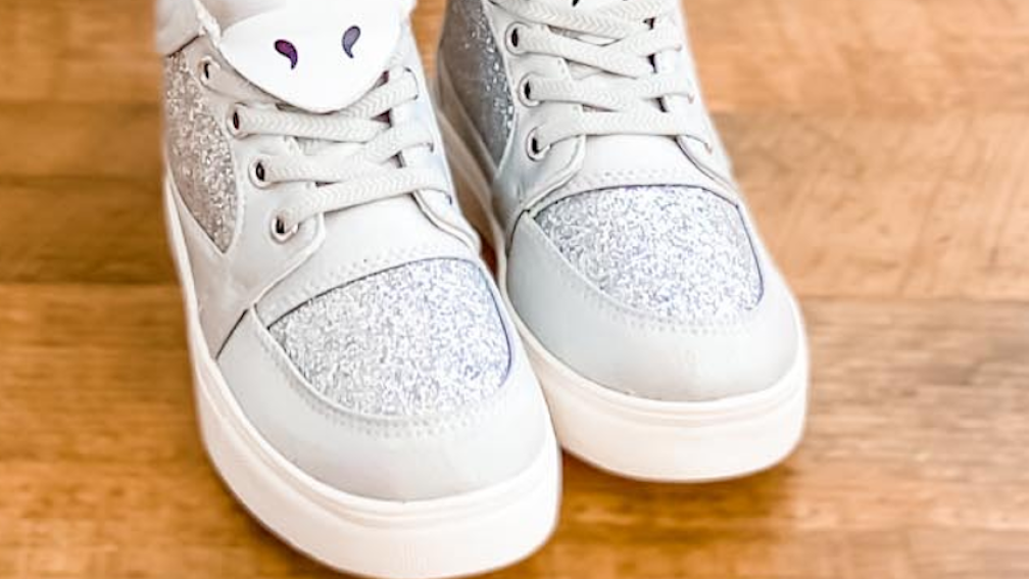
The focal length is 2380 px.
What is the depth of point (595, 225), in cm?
53.0
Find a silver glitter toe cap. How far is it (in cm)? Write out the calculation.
Pixel: (402, 340)
Edges: (284, 347), (504, 333)
Span in pixels = √((504 − 284)² + (347 − 333)²) = 220 px
Physical span ≈ 4.7 cm
Distance = focal length × physical span / span in pixels = 2380 × 4.7 / 220 = 50.8 cm
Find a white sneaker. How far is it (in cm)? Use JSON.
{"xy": [336, 238], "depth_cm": 51.8}
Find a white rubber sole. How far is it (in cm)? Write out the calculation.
Pixel: (362, 518)
Edges: (197, 407), (513, 562)
Span in pixels = √((513 − 197)² + (562 − 407)²) = 352 px
Physical span ≈ 7.4 cm
Distance = focal length × physical span / span in pixels = 2380 × 7.4 / 352 = 50.0 cm
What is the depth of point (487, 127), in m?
0.569
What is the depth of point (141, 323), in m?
0.575
